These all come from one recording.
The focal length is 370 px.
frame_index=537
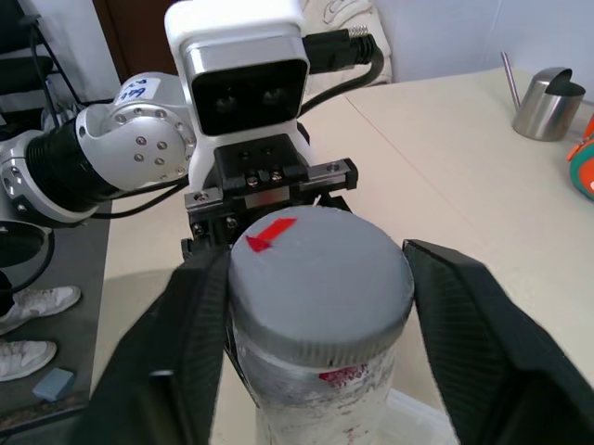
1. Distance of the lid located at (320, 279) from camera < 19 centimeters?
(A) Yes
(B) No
A
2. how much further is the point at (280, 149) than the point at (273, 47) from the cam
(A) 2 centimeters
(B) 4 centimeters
B
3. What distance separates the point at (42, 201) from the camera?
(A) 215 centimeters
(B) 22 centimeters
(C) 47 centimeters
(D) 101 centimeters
B
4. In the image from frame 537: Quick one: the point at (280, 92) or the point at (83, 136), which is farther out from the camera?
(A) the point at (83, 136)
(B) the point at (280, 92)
A
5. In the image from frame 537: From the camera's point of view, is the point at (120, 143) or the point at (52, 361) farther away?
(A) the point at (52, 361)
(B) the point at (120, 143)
A
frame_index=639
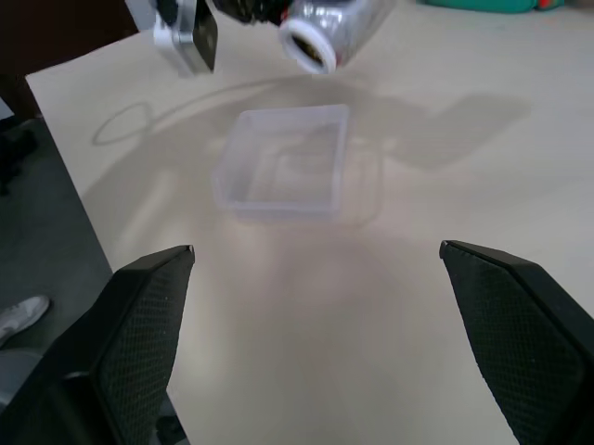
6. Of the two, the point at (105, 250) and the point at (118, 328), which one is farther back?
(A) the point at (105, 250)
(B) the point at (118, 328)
A
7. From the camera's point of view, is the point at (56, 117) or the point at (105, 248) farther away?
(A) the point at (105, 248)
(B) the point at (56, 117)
B
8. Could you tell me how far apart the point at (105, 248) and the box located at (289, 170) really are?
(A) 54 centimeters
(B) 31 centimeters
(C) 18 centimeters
C
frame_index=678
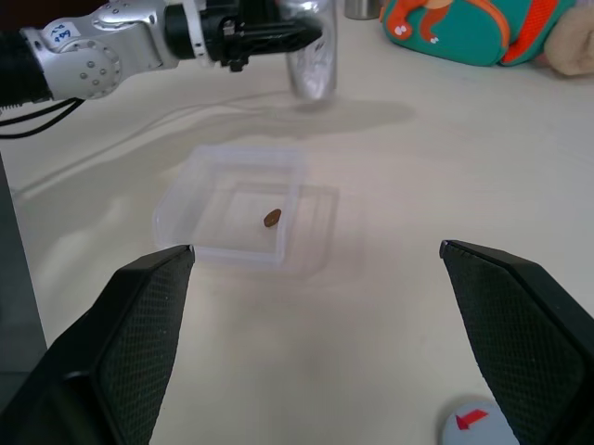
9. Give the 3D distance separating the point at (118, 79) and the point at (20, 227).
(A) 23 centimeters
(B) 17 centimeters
B
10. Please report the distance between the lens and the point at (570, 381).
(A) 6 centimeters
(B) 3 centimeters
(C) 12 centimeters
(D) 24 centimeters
A
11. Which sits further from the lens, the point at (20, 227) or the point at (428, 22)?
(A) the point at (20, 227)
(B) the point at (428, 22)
B
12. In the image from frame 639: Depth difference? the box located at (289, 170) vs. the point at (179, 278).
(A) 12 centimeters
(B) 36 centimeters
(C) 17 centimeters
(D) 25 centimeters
D
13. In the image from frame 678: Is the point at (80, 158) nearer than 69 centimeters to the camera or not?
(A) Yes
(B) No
A
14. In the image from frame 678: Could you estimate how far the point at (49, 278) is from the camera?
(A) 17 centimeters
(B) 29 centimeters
B
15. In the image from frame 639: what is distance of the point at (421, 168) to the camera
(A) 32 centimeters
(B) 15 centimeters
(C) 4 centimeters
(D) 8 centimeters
A
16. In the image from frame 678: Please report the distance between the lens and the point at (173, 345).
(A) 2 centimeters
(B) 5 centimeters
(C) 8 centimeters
C
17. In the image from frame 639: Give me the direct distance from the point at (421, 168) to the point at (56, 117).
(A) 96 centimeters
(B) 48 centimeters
B
